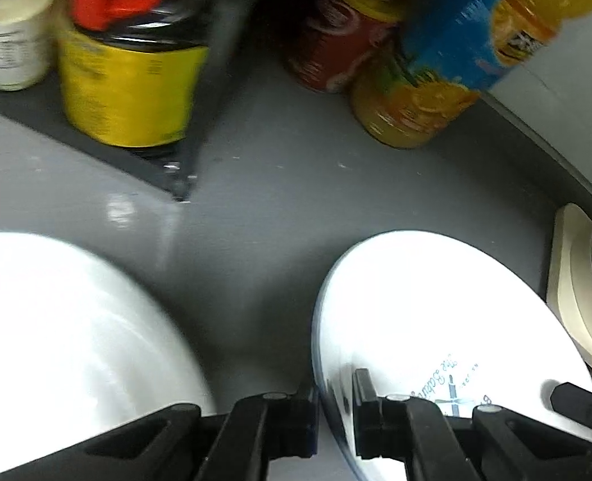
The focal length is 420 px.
Q: Which one is deeper in the image, the spot at pixel (x=488, y=415) or the spot at pixel (x=381, y=1)?
A: spot at pixel (x=381, y=1)
Q: Which one is deeper in the image, the spot at pixel (x=369, y=55) or the spot at pixel (x=13, y=105)?
A: spot at pixel (x=369, y=55)
Q: Which one is deeper in the image, the spot at pixel (x=42, y=186) or the spot at pixel (x=84, y=419)?
A: spot at pixel (x=42, y=186)
Q: What's the depth to the spot at pixel (x=180, y=281) in inches? Leave out the unit.
A: 9.2
